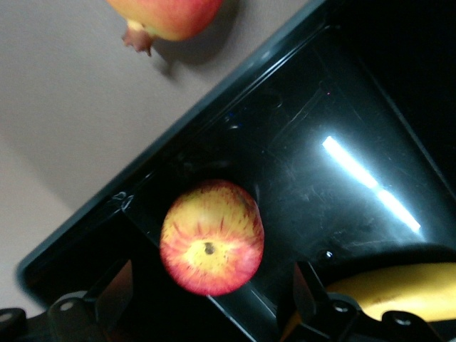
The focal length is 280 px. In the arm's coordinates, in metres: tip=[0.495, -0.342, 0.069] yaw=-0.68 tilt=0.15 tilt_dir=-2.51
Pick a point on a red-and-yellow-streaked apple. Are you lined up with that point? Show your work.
Red-and-yellow-streaked apple: pixel (212, 236)
Going straight down, the gripper lands at: (213, 274)
Gap right in the picture ≈ 0.001 m
Gap up in the picture ≈ 0.026 m
Picture right, in the arm's axes = (cos(yaw), sin(yaw)) = (cos(-0.68), sin(-0.68)) = (0.778, -0.629)
Picture up, in the arm's axes = (-sin(yaw), cos(yaw)) = (0.629, 0.778)
Move = gap right · picture right + gap up · picture up = 0.001 · (0.778, -0.629) + 0.026 · (0.629, 0.778) = (0.017, 0.020) m
Target = tip + move = (0.495, -0.342) + (0.017, 0.020) = (0.512, -0.322) m
Length of the move = √(0.017² + 0.020²) = 0.026 m
Lined up (within 0.02 m)? 0.026 ≥ 0.02, so no
